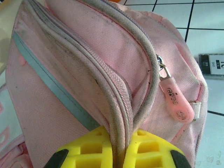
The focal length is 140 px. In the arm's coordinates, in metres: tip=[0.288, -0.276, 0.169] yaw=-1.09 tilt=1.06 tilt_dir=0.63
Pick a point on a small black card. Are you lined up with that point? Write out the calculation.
Small black card: at (211, 64)
Where the gripper would land if lowered vertically: (113, 135)
Offset right in the image: about 0.156 m
Offset up in the image: about 0.150 m
Image right, in the arm's axes = (cos(yaw), sin(yaw)) = (cos(-1.09), sin(-1.09)) = (0.462, -0.887)
Image up, in the arm's axes = (-sin(yaw), cos(yaw)) = (0.887, 0.462)
Move = offset right * image right + offset up * image up = 0.156 * (0.462, -0.887) + 0.150 * (0.887, 0.462) = (0.205, -0.069) m
Goal = tip + move = (0.288, -0.276) + (0.205, -0.069) = (0.493, -0.345) m
Length of the move = sqrt(0.205^2 + (-0.069)^2) = 0.216 m
Lined up (within 0.02 m)? 0.216 >= 0.02, so no
